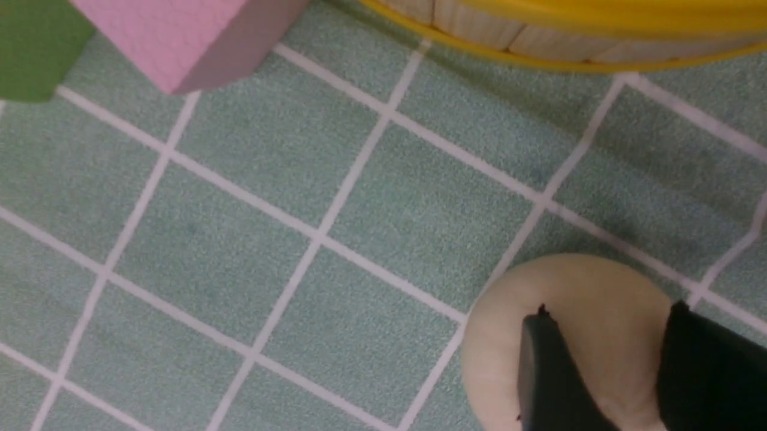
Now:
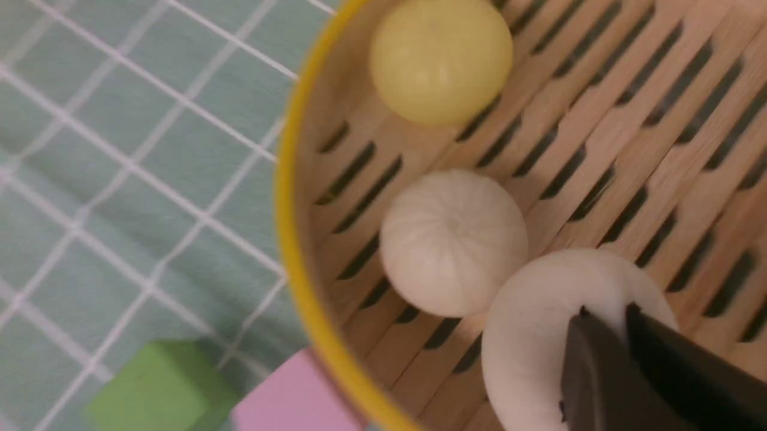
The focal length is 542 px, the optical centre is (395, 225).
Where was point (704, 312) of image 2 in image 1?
out of view
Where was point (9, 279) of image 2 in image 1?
out of view
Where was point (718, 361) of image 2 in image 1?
on the gripper
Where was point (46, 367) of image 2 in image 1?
out of view
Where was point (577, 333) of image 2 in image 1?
on the gripper
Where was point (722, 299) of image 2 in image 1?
out of view
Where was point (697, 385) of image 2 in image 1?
on the gripper
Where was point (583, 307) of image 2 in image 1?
on the gripper
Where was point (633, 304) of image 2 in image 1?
on the gripper
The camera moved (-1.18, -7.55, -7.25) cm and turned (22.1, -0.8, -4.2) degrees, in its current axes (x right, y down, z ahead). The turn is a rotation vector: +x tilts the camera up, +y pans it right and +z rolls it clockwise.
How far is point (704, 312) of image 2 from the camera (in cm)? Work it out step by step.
In image 1: out of view, so can't triangulate
Estimated depth ≈ 21.0 cm
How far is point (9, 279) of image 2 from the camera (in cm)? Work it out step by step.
In image 1: out of view, so can't triangulate
Estimated depth ≈ 31.1 cm
